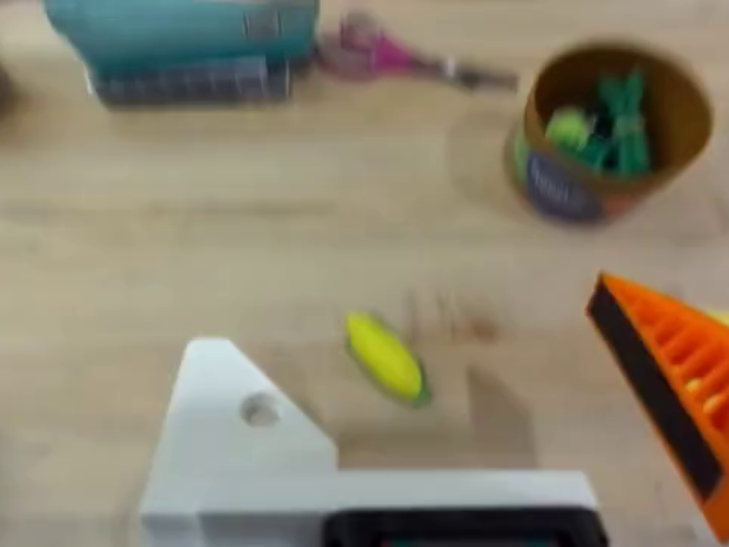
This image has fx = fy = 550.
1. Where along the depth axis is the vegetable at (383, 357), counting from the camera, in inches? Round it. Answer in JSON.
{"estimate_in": 17}
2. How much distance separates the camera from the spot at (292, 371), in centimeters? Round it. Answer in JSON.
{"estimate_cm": 45}
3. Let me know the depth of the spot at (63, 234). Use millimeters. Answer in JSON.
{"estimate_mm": 495}
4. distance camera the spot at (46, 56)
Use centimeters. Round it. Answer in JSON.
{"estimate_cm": 58}
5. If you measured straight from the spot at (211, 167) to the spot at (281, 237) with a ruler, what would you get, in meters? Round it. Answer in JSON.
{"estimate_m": 0.10}
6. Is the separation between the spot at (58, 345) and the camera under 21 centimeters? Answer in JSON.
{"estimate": false}
